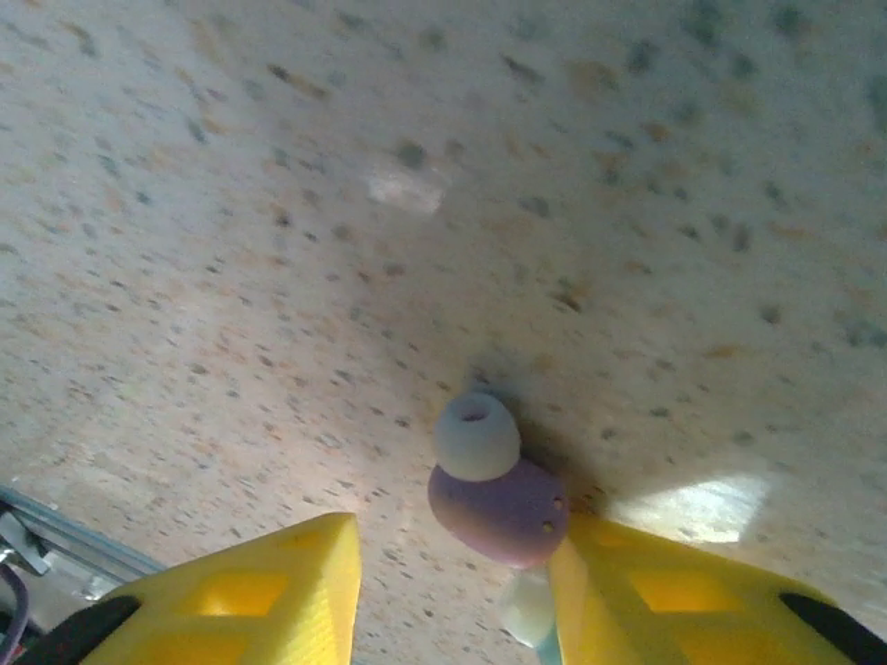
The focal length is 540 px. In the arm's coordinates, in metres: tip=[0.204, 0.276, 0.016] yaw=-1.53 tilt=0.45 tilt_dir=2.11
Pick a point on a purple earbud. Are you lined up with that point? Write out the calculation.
Purple earbud: pixel (496, 510)
Spot straight below the gripper: (469, 504)
Error right in the picture ≈ 0.009 m
Error up in the picture ≈ 0.019 m
Picture right, in the arm's axes = (cos(yaw), sin(yaw)) = (cos(-1.53), sin(-1.53)) = (0.041, -0.999)
Picture up, in the arm's axes = (-sin(yaw), cos(yaw)) = (0.999, 0.041)
Move = error right × picture right + error up × picture up = 0.009 × (0.041, -0.999) + 0.019 × (0.999, 0.041) = (0.019, -0.008) m
Goal = tip + move = (0.204, 0.276) + (0.019, -0.008) = (0.223, 0.268) m
Distance to move = √(0.019² + (-0.008)²) = 0.021 m
Lined up (within 0.02 m)? 0.021 ≥ 0.02, so no
